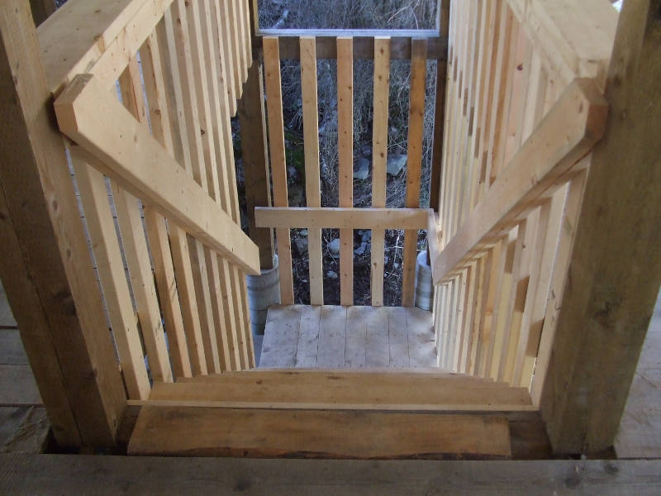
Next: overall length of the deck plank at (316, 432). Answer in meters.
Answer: around 0.923 m
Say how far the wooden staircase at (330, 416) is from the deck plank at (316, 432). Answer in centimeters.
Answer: Best guess: 6.5 cm.
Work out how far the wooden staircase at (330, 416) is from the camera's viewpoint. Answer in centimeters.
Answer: Roughly 232.7 cm from the viewpoint.
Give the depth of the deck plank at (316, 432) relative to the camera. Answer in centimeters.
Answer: Somewhere near 228.2 cm.
